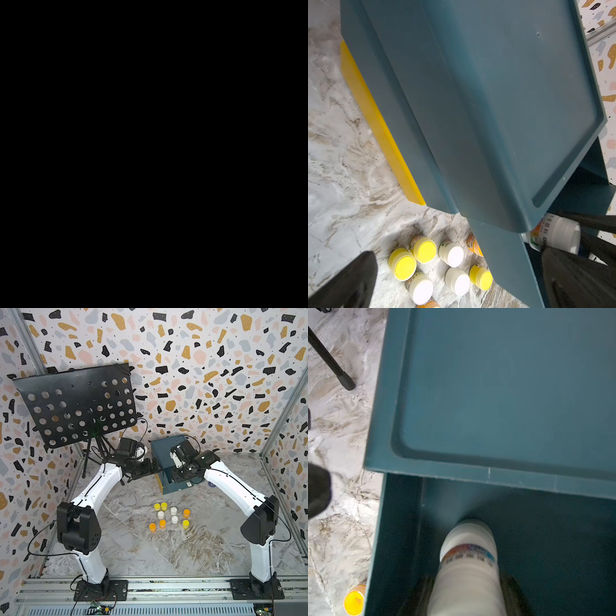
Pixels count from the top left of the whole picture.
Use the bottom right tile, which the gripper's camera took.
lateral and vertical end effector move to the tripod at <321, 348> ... 0.210 m left / 0.115 m up
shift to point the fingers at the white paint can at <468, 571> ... 0.000 m right / 0.018 m up
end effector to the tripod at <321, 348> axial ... 0.254 m
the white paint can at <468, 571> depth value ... 0.081 m
